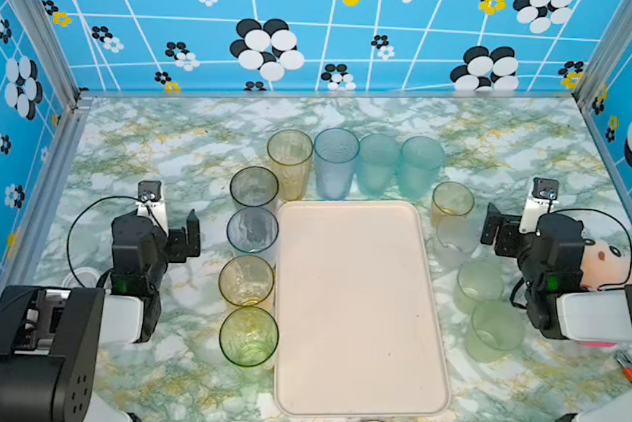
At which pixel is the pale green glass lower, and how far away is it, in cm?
(494, 328), 88.8 cm
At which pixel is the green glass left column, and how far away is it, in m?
(249, 338), 0.844 m
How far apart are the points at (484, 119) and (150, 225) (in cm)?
77.7
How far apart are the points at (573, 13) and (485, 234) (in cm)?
53.4
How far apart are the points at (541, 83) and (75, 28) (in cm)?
104.8
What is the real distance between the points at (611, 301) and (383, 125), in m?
0.64
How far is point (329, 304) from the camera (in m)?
0.91
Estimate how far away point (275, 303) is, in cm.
90.6
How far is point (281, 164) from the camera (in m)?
0.94
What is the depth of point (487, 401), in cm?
82.1
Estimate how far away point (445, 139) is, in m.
1.15
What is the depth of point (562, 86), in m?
1.25
